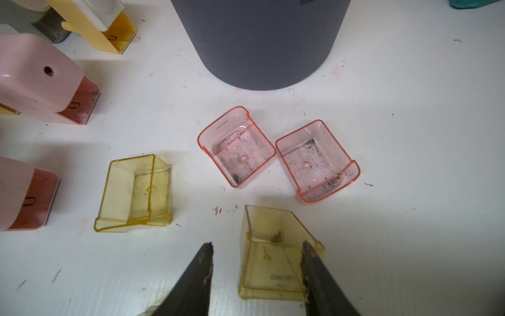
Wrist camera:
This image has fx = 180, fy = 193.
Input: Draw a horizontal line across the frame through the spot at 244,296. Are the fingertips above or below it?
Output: above
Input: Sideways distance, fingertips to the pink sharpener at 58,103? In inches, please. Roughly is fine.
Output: left 8 in
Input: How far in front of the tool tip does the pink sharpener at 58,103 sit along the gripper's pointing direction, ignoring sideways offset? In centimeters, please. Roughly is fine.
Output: around 12 cm
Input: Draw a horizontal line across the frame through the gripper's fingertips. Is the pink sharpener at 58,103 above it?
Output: yes
